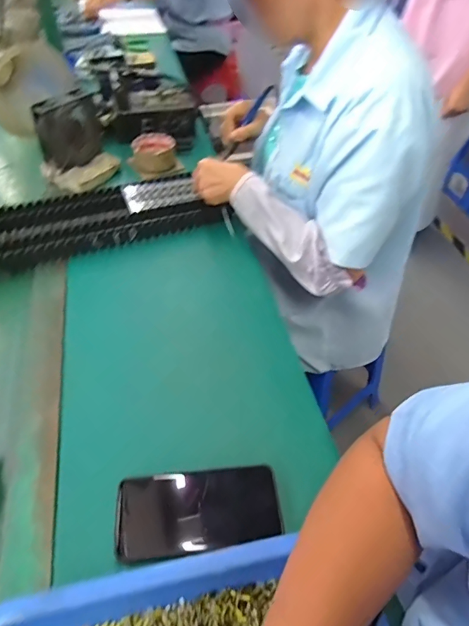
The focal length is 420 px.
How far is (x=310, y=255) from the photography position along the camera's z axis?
63.2 centimetres

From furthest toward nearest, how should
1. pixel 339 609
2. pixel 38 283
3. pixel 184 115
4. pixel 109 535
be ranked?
pixel 184 115 > pixel 38 283 > pixel 109 535 > pixel 339 609

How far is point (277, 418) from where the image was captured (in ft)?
1.652

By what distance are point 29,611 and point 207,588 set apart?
150 millimetres

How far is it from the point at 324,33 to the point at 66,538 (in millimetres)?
686

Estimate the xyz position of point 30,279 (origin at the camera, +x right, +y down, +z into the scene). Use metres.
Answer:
(-0.324, -0.054, 0.673)

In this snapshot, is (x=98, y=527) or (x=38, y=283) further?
(x=38, y=283)

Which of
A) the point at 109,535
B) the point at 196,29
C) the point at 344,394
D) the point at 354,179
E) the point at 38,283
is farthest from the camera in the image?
the point at 196,29

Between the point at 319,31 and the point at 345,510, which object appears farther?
the point at 319,31

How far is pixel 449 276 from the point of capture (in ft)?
5.006

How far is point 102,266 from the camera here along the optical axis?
663 millimetres

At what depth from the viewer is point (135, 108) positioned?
925 mm

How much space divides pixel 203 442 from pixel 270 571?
0.143m

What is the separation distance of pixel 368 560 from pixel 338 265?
0.380 metres

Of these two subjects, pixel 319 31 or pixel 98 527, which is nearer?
pixel 98 527

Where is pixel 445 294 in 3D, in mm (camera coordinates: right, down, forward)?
(712, -61, 1430)

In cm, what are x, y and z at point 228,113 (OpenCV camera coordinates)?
(-1.1, -36.6, 78.0)

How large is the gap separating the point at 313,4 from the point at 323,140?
0.559 feet

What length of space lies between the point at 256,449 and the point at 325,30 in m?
0.553

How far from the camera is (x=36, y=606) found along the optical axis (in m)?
0.361

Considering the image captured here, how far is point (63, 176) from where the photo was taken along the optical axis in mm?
833

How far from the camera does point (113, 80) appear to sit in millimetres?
903

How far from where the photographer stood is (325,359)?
0.857 metres
